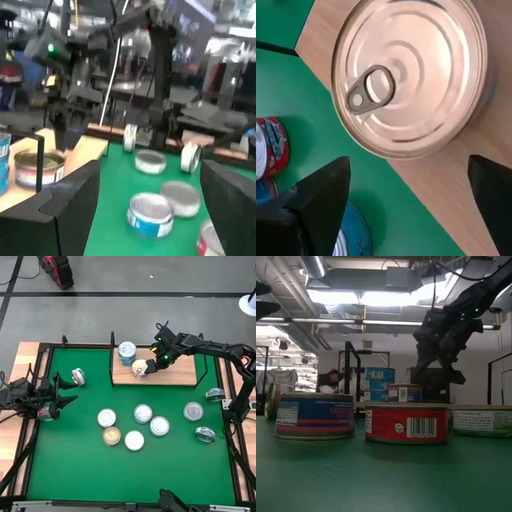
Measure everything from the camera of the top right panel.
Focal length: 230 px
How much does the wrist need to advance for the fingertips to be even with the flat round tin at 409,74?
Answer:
21 millimeters.
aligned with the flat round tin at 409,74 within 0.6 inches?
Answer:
No.
